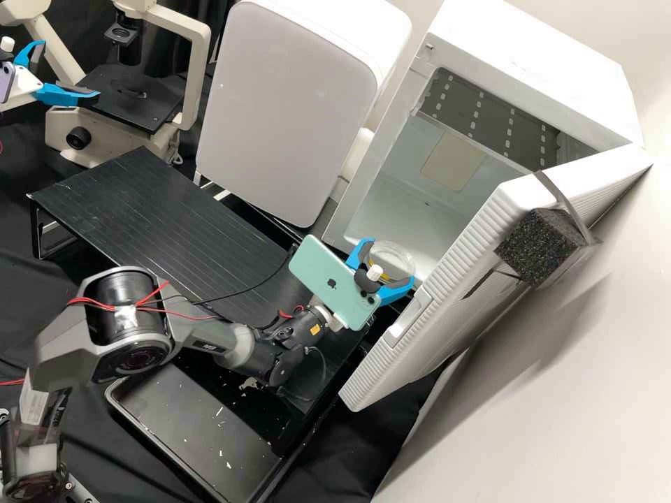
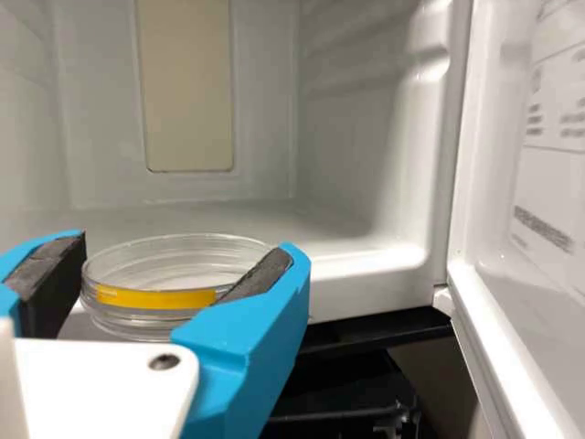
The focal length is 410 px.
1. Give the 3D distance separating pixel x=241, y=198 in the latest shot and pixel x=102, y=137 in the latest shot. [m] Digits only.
0.162
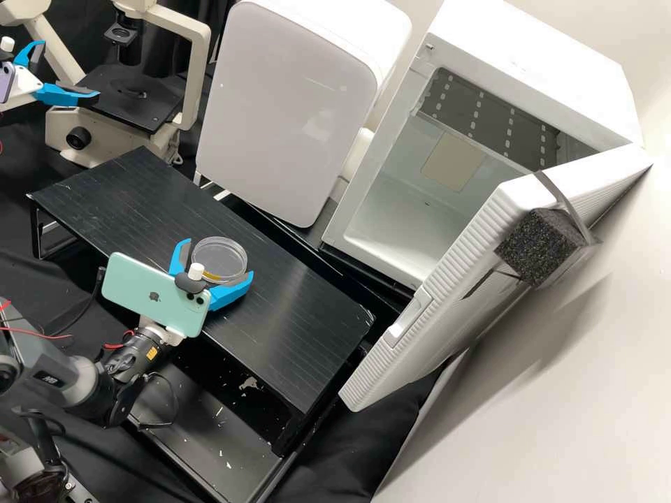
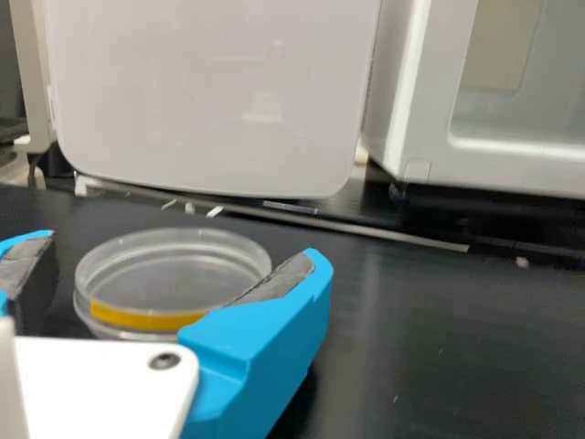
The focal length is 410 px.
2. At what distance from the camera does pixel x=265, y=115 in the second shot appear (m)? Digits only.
0.480
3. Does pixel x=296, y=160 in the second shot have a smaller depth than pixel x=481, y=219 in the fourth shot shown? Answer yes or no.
no
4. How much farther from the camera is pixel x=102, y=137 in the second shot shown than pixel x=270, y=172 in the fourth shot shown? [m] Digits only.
0.065
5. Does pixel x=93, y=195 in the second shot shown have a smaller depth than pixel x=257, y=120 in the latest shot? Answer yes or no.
no
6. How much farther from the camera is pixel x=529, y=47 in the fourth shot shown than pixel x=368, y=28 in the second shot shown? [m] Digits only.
0.211
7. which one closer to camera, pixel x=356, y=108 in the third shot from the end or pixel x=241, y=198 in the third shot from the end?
pixel x=356, y=108 in the third shot from the end
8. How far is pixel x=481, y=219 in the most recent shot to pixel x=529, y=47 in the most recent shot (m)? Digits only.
0.322
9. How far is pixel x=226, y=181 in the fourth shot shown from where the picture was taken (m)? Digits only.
0.382
